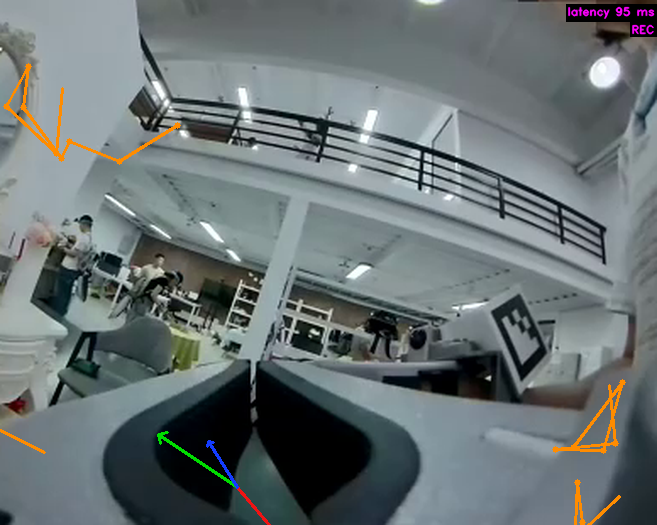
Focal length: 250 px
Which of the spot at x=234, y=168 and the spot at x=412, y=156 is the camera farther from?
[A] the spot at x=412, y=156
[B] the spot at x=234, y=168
[A] the spot at x=412, y=156
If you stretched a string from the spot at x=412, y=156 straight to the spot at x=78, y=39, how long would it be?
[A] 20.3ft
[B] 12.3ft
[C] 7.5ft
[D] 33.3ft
[B] 12.3ft
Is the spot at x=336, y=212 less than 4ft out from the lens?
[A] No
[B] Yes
[A] No
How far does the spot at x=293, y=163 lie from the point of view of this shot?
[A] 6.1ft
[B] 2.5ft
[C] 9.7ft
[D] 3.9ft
[C] 9.7ft
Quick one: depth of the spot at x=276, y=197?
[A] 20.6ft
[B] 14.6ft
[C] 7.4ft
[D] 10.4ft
[D] 10.4ft
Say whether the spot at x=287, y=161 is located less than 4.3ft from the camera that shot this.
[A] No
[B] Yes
[A] No
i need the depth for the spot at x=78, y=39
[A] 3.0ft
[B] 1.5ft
[B] 1.5ft
